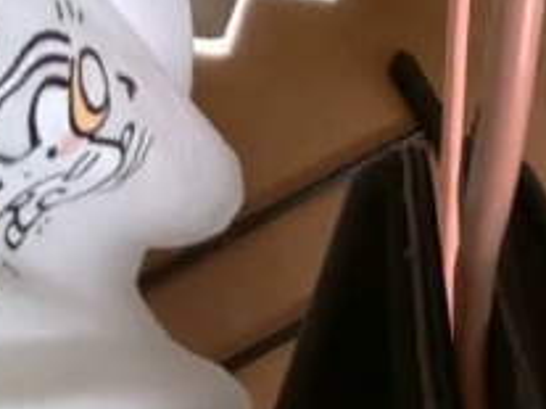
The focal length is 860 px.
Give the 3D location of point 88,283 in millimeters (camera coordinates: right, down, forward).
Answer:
(-127, 56, 625)

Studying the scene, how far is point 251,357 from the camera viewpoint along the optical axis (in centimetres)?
119.6

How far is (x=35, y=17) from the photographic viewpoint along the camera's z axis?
0.459 m

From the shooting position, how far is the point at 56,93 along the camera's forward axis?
0.483 m

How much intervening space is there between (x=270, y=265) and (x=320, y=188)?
13.2 cm

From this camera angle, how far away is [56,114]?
0.489 meters

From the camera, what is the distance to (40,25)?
1.522 ft

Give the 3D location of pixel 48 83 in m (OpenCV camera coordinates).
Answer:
(-0.117, -0.065, 0.476)

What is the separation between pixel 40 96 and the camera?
470 mm

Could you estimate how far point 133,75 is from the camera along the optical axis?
57.0 cm

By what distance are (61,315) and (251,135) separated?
0.753 metres

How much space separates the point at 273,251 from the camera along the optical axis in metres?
1.232

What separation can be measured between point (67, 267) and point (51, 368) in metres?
0.109

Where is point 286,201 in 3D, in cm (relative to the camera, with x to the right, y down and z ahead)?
(2.4, -0.5, 124.6)

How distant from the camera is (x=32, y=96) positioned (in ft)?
1.516
